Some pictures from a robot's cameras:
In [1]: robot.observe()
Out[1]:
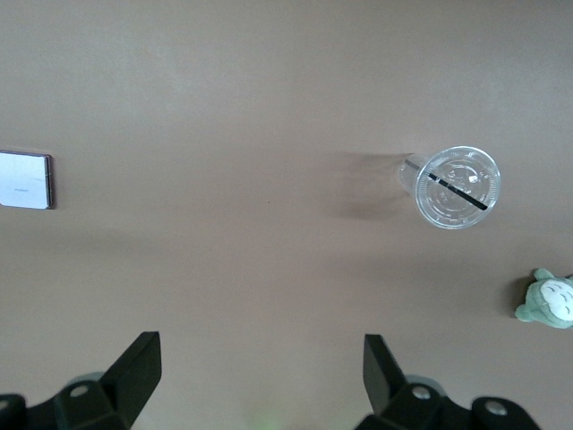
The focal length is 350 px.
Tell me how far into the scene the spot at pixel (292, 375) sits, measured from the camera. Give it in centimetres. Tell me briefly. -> It's roughly 64 cm from the lens.
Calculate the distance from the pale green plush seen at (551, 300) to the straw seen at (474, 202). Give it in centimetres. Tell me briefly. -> roughly 29 cm
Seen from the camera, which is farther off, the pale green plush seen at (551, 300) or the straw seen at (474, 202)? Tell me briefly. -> I think the pale green plush.
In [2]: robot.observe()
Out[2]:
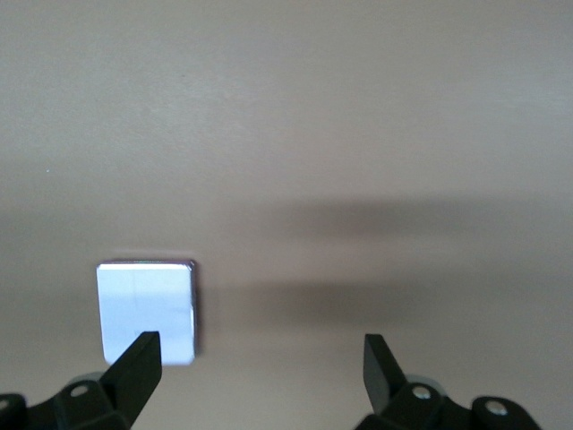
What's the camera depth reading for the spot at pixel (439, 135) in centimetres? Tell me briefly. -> 27 cm, roughly.
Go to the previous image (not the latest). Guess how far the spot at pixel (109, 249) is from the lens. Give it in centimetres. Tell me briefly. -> 58 cm or so.
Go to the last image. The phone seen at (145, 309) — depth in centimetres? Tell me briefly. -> Estimated at 27 cm.
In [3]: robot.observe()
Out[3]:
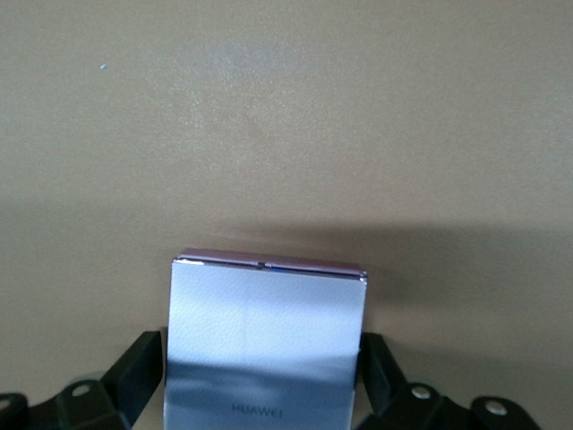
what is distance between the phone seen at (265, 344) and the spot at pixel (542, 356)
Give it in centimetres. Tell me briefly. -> I get 11 cm.
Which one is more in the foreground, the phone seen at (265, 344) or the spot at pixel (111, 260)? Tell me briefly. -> It looks like the phone seen at (265, 344) is nearer.
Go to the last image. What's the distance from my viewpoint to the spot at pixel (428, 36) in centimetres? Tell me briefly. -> 13 cm from the camera.
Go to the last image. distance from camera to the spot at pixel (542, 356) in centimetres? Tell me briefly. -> Approximately 14 cm.
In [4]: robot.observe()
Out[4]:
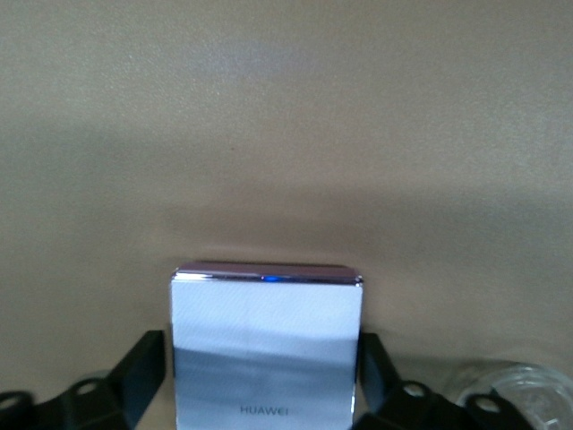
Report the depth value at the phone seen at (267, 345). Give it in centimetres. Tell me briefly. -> Somewhere near 14 cm.
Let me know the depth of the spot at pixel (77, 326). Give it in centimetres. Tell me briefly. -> 16 cm or so.
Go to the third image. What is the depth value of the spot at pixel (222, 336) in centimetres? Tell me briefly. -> Depth: 13 cm.
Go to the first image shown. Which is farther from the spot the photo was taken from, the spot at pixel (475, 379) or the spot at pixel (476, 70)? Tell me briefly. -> That's the spot at pixel (475, 379).
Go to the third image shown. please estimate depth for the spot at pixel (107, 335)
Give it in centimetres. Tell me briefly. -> The camera is 16 cm from the spot at pixel (107, 335).
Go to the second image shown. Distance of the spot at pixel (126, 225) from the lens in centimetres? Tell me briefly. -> Approximately 28 cm.
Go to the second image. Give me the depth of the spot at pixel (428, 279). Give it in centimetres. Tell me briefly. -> Around 29 cm.
